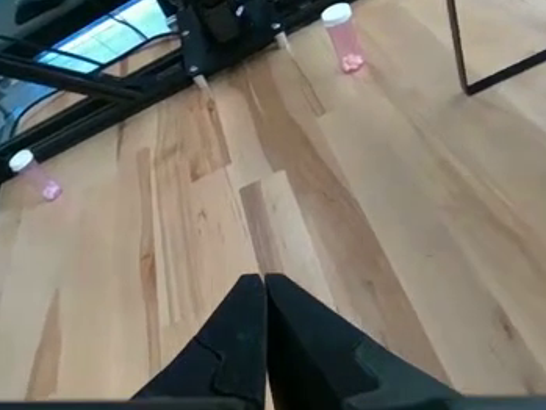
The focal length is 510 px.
Question: The point at 108,330 closer than 0.2 metres to the lens? Return JSON.
Answer: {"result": false}

Question: Measure how far the point at 509,166 and the point at 395,16 are from each other. (in m) Return JSON.
Answer: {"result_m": 0.245}

Question: Which lies at a shorter distance from the camera: the point at 2,68 or the point at 21,348? Return JSON.
Answer: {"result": "point at 21,348"}

Question: delta depth the point at 58,108 vs the point at 509,166, in m? Return JSON.
Answer: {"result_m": 0.344}

Question: How far does the point at 459,248 lie from the point of view of this shot, in m? Return JSON.
Answer: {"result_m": 0.333}

Question: Does the point at 395,16 lie beyond 0.4 metres of the camera? Return JSON.
Answer: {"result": true}

Question: The point at 2,68 to the point at 108,330, how far, in m? Return JSON.
Answer: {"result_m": 0.340}

